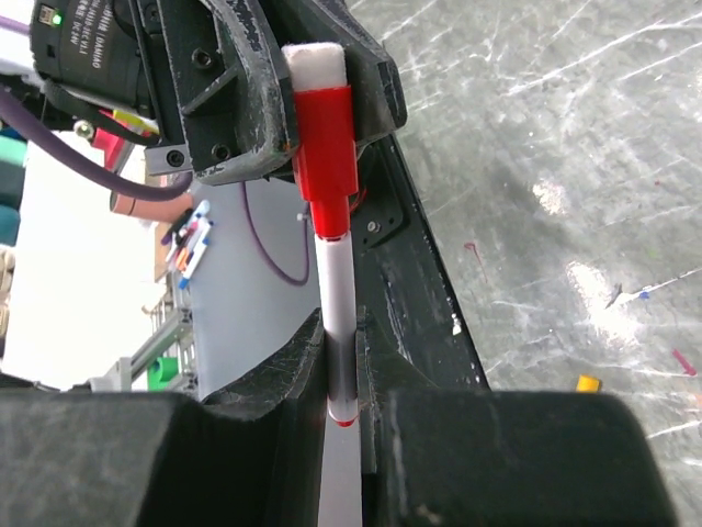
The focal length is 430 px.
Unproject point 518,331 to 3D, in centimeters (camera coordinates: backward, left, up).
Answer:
(-33.3, -12.3, -5.4)

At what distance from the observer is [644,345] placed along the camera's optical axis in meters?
0.271

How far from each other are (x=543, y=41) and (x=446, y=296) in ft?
0.748

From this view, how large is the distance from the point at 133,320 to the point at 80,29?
2.291 m

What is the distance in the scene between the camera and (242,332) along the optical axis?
24.91 inches

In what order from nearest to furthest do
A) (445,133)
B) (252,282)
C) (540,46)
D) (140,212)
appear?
(540,46) → (445,133) → (252,282) → (140,212)

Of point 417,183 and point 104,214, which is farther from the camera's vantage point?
point 104,214

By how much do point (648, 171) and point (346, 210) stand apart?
10.78 inches

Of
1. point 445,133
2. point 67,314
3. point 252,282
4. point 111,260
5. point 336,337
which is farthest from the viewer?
point 111,260

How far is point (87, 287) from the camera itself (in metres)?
2.143

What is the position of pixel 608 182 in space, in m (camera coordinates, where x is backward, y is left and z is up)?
(-0.301, -0.175, 0.055)

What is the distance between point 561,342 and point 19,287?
2.396m

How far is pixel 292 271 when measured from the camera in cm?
56.2

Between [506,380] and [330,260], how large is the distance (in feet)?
0.903

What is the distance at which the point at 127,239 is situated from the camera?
239.0 cm

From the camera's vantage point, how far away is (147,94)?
0.206 meters

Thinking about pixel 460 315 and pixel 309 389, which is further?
pixel 460 315

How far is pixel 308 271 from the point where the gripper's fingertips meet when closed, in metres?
0.390

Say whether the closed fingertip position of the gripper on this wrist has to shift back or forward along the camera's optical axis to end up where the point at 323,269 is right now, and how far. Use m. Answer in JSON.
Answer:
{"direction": "back", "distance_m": 0.041}

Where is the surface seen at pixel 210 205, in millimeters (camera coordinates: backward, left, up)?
(-779, 270, 100)

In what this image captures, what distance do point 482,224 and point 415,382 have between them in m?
0.308

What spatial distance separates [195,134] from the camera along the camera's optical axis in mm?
135

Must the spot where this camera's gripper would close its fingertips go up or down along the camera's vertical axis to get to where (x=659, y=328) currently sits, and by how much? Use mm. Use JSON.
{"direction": "down", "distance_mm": 24}

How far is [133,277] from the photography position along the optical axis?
229.8cm

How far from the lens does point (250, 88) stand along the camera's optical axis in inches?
3.67

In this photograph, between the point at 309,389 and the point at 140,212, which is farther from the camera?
the point at 140,212

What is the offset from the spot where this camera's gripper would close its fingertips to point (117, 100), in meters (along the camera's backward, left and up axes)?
(-0.058, 0.112, 0.096)
